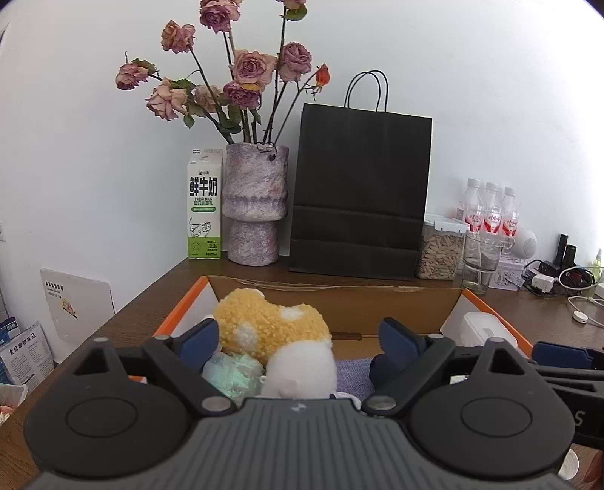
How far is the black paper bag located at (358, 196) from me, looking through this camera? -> 50.5 centimeters.
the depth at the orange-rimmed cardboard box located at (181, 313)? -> 23.1 centimeters.
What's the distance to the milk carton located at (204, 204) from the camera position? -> 54.3 centimeters.
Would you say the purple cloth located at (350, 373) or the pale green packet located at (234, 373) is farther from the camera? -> The purple cloth.
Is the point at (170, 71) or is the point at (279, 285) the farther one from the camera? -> The point at (170, 71).
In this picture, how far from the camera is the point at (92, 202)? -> 65.8 centimeters.
